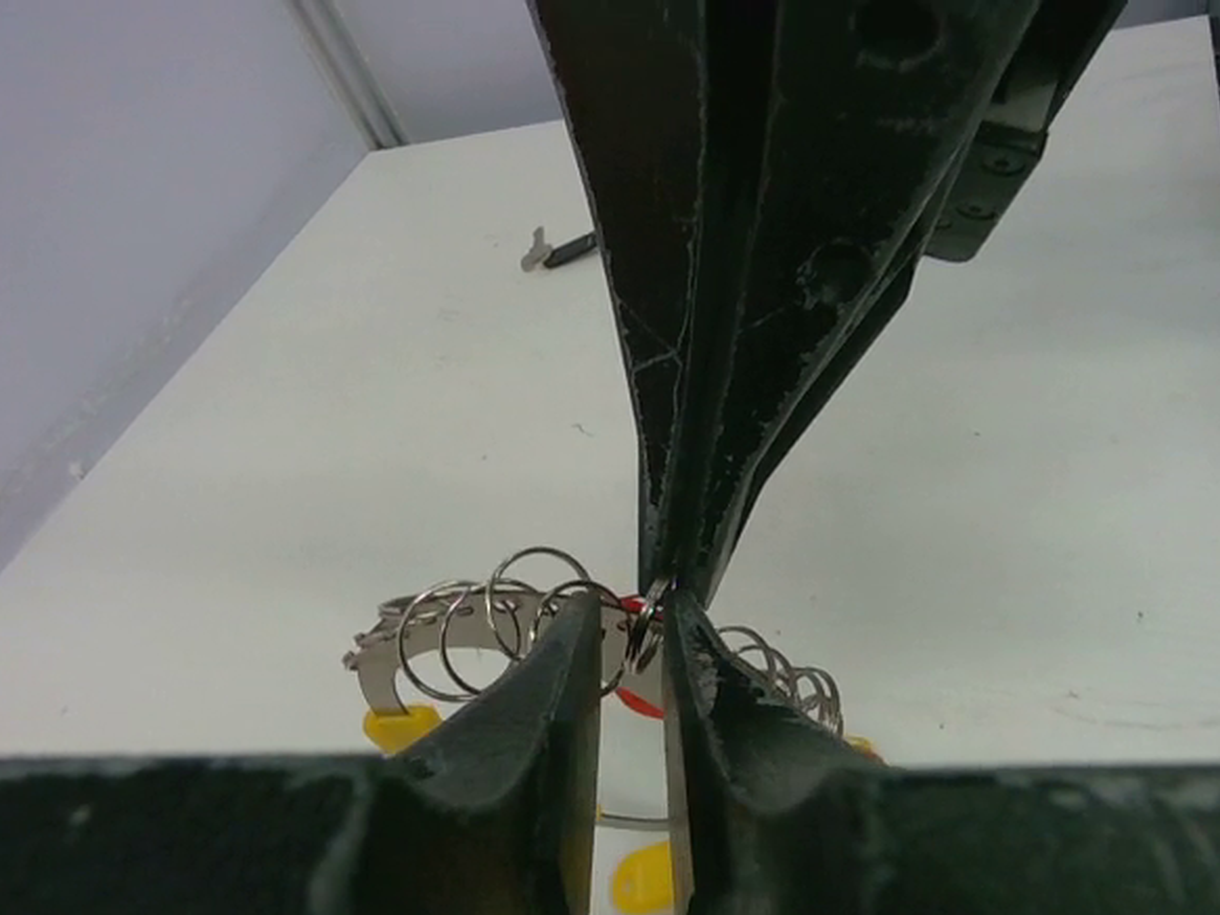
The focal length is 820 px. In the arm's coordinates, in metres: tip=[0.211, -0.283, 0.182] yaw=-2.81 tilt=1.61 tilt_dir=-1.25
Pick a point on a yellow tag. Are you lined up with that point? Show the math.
Yellow tag: pixel (641, 884)
Where the gripper would land if lowered vertically: (633, 612)
Error right in the picture ≈ -0.058 m
Error up in the picture ≈ 0.005 m (as if seen from straight overhead; perspective puts the point's pixel below the landing spot)
Picture right, in the arm's axes = (cos(yaw), sin(yaw)) = (cos(-2.81), sin(-2.81)) = (-0.946, -0.326)
Picture up, in the arm's axes = (-sin(yaw), cos(yaw)) = (0.326, -0.946)
Move = error right · picture right + error up · picture up = -0.058 · (-0.946, -0.326) + 0.005 · (0.326, -0.946) = (0.056, 0.014) m
Target = tip + move = (0.211, -0.283) + (0.056, 0.014) = (0.267, -0.269) m
Length of the move = √(0.056² + 0.014²) = 0.058 m
Lined up (within 0.02 m)? 0.058 ≥ 0.02, so no
